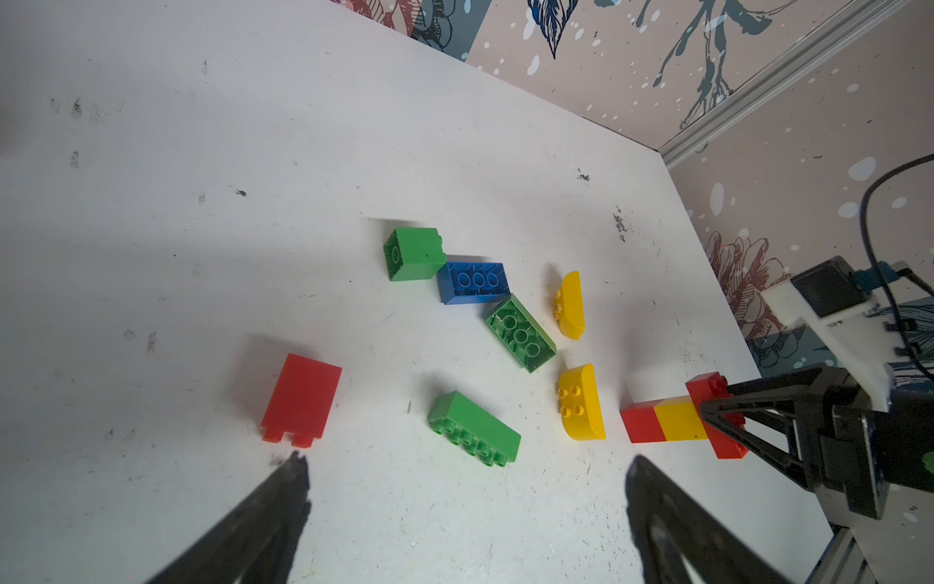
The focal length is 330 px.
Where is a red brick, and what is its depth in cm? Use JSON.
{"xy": [302, 399], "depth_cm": 18.4}
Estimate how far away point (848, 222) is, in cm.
54.0
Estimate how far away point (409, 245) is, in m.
0.261
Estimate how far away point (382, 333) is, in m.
0.256
